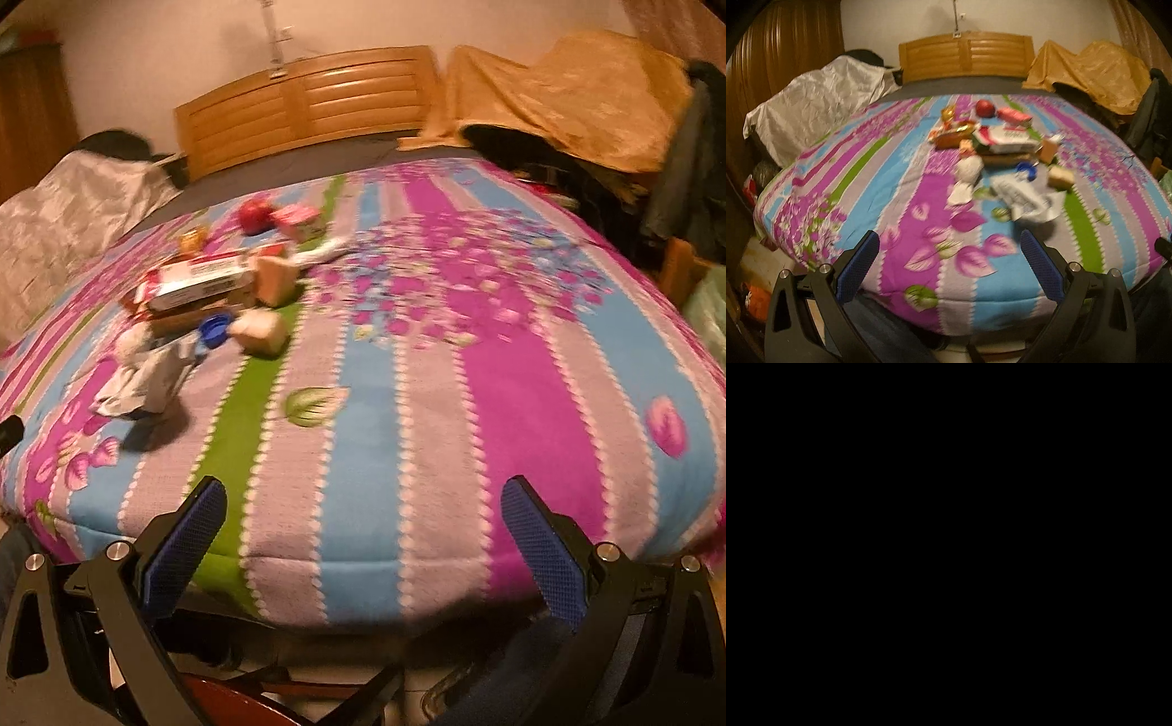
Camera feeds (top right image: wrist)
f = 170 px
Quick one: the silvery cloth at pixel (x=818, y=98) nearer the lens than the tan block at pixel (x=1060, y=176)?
no
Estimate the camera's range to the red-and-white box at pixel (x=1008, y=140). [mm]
Maybe 312 millimetres.
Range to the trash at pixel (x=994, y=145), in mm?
292 millimetres.
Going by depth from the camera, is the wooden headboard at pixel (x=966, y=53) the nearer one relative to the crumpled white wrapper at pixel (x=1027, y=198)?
no
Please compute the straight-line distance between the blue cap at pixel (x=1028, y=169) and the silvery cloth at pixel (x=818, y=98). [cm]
Just about 143.2 centimetres.
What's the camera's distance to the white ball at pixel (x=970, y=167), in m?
0.294 metres or so.
